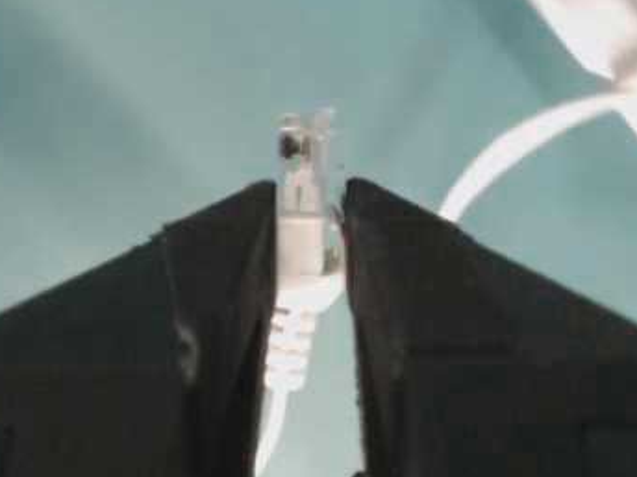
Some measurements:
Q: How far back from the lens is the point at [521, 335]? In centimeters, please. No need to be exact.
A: 9 cm
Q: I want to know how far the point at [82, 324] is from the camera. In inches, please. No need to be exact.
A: 4 in
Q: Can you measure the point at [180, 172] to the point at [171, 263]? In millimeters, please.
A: 134 mm
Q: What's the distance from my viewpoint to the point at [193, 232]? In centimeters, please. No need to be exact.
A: 12 cm
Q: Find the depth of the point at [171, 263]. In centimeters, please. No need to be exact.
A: 11 cm
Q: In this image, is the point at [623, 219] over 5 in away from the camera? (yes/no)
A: yes
